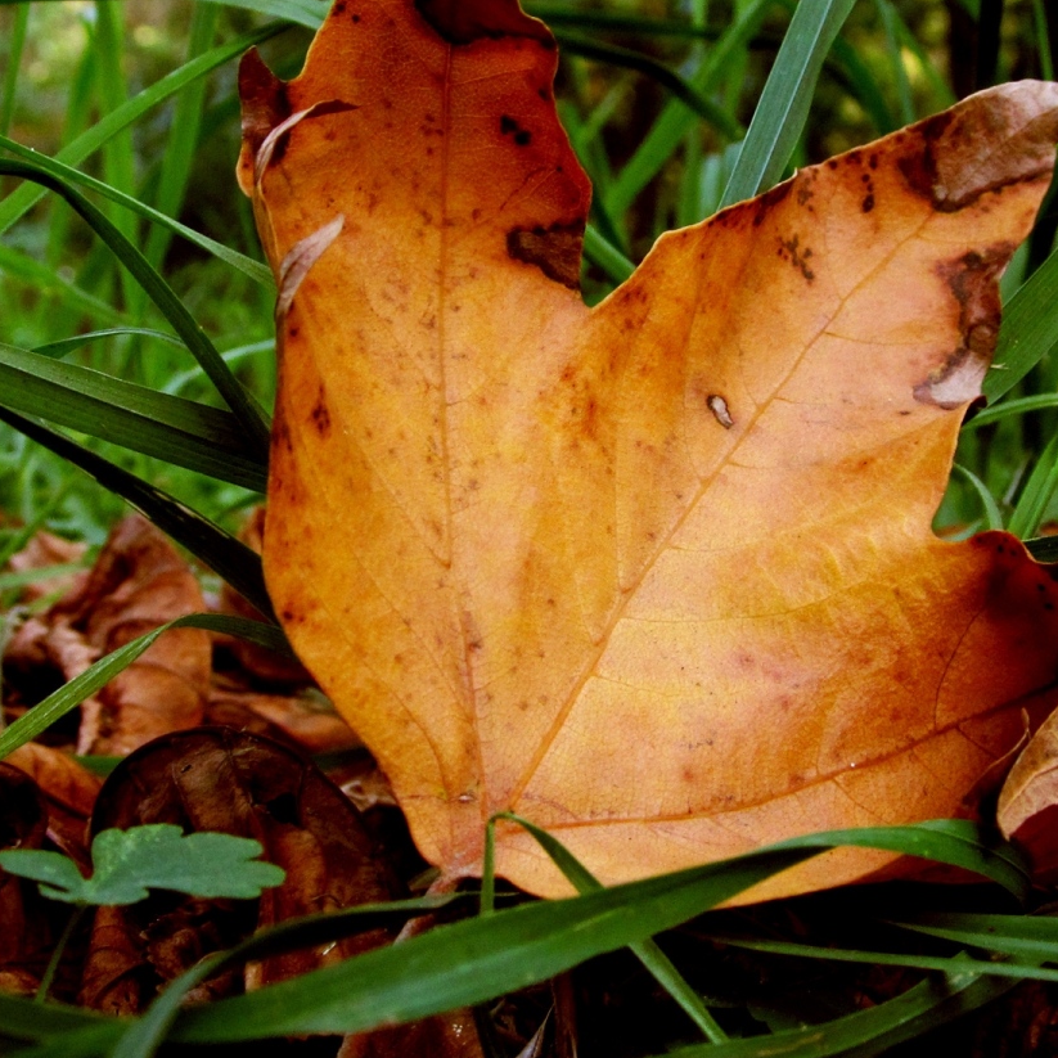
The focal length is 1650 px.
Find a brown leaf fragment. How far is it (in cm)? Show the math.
Pixel: (617, 460)
Endpoints: (322, 30), (913, 815)
Span in the image = sqrt((913 - 322)^2 + (815 - 30)^2) = 983 px
Actual span: about 11.9 cm
Depth = focal length * actual span / span in the image = 1650 * 11.9 / 983 = 20.0 cm
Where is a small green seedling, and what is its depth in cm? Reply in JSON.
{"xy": [148, 867], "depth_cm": 18.7}
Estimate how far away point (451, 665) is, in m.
0.19
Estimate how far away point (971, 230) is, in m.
0.20
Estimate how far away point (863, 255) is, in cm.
20.5
